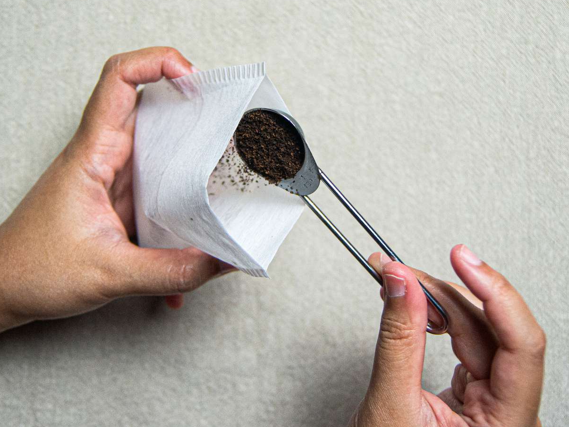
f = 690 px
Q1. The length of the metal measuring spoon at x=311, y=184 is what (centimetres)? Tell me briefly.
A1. Measured end to end, the metal measuring spoon at x=311, y=184 is approximately 14.0 centimetres.

